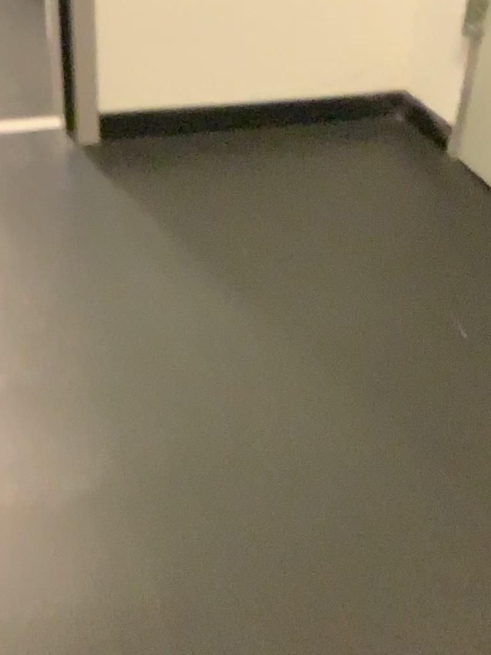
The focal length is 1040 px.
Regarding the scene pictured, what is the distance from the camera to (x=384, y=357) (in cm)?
131

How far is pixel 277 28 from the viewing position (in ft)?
5.91

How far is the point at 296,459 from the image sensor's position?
1130mm

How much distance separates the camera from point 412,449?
115 cm

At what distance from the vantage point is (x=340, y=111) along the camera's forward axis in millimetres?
1921

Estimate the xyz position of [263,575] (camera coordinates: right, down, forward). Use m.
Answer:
(0.02, 0.24, 0.99)

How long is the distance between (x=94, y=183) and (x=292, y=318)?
0.49 m

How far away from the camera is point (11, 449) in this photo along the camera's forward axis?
44.0 inches

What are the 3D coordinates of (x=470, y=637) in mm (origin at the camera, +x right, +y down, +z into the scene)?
(204, 281, 937)

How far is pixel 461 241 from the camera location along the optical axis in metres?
1.58

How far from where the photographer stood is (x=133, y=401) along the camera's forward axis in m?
1.20

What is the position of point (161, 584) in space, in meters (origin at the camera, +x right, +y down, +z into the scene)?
(-0.08, 0.24, 0.97)

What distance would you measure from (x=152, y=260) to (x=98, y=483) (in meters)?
0.48

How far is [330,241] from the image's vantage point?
1.55 m
